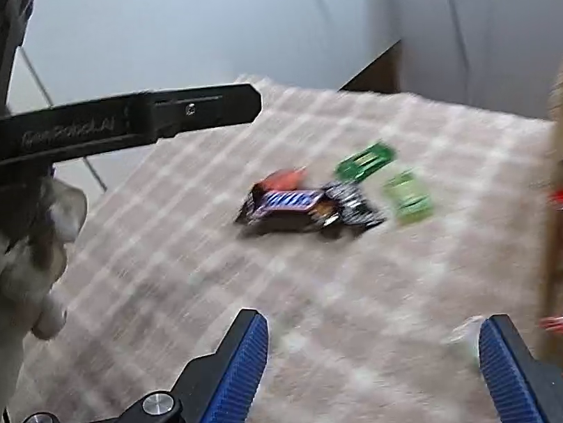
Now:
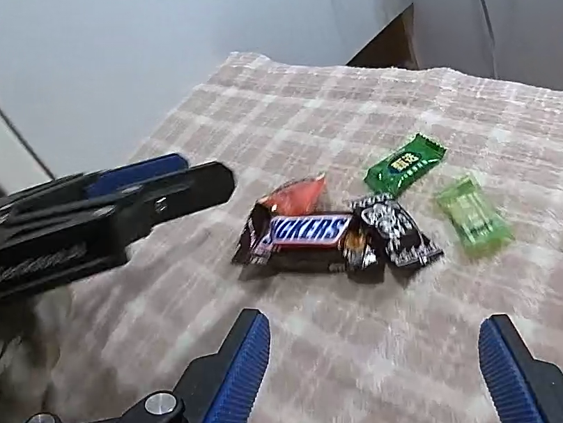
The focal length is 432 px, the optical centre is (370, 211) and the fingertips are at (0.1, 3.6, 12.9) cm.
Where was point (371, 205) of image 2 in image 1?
[336, 186]
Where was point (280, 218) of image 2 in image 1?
[271, 193]
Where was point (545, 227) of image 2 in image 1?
[462, 204]
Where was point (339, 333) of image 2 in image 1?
[306, 269]
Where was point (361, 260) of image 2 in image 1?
[325, 221]
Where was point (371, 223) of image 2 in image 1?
[334, 196]
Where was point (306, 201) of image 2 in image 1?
[291, 183]
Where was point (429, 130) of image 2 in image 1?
[387, 139]
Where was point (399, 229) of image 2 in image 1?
[354, 201]
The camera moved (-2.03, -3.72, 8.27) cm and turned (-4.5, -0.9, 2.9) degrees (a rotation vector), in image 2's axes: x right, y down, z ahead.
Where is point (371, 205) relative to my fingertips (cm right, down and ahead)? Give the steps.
Same point in image 1: (336, 186)
Lens distortion: small
Without the rotation = (336, 186) rotated by (4.5, 0.9, -2.9) degrees = (340, 153)
Parallax in y = 153 - 205 = -52 px
Pixels from centre = 153 - 211 = -58 px
Depth = (focal length × move down - pixels from centre × move ahead) / parallax = (432 × (-3.72) - (-58) × 8.27) / (-52) = (-1607.04 - (-479.66)) / (-52) = -1127.38 / (-52) = 21.7 cm
Right of the camera = (x - centre x) × depth / focal length = (371 - 370) × 21.7 / 432 = 0.1 cm
Down from the camera = (y - centre y) × depth / focal length = (205 - 211) × 21.7 / 432 = -0.3 cm
Offset = (right, down, depth) - fingertips = (0.1, -0.3, 21.7) - (0.1, 3.6, 12.9) = (0.0, -3.9, 8.8) cm
Between the fingers? no
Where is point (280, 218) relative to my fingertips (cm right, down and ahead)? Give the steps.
Same point in image 1: (271, 193)
Lens distortion: small
Without the rotation = (271, 193) rotated by (4.5, 0.9, -2.9) degrees = (276, 164)
Parallax in y = 164 - 218 = -54 px
Pixels from centre = 164 - 211 = -47 px
Depth = (focal length × move down - pixels from centre × move ahead) / parallax = (432 × (-3.72) - (-47) × 8.27) / (-54) = (-1607.04 - (-388.69)) / (-54) = -1218.35 / (-54) = 22.6 cm
Right of the camera = (x - centre x) × depth / focal length = (280 - 370) × 22.6 / 432 = -4.7 cm
Down from the camera = (y - centre y) × depth / focal length = (218 - 211) × 22.6 / 432 = 0.4 cm
Offset = (right, down, depth) - fingertips = (-4.7, 0.4, 22.6) - (0.1, 3.6, 12.9) = (-4.8, -3.2, 9.7) cm
Between the fingers? no
